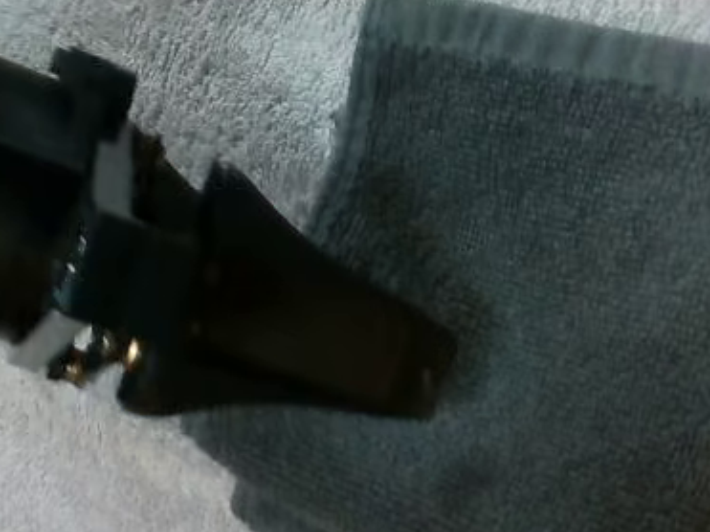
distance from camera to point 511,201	0.32 m
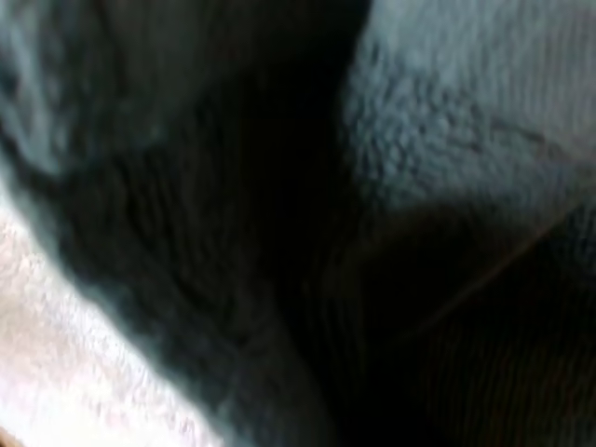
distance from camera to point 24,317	0.30 m
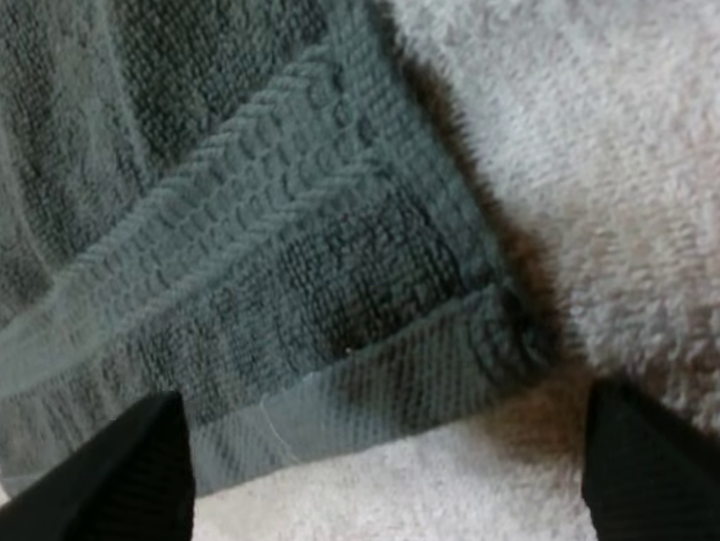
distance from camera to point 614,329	0.12 m
